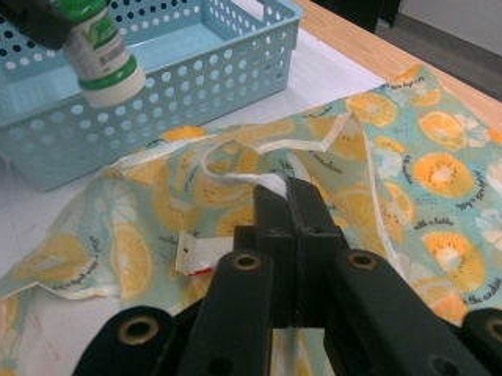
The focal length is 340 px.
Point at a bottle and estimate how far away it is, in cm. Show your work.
Position in the image: (110, 74)
Edges: (69, 61), (120, 36)
Apparent span = √((120 − 69)² + (61 − 36)²) = 57 px
Physical span ≈ 3.2 cm
Distance = focal length × physical span / apparent span = 340 × 3.2 / 57 = 19.1 cm
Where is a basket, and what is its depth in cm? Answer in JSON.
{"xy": [27, 119], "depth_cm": 23.8}
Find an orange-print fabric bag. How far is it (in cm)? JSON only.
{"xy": [443, 199], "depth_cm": 27.6}
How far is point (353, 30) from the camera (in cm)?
49.1
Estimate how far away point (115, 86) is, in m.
0.202
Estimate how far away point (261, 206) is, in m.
0.103
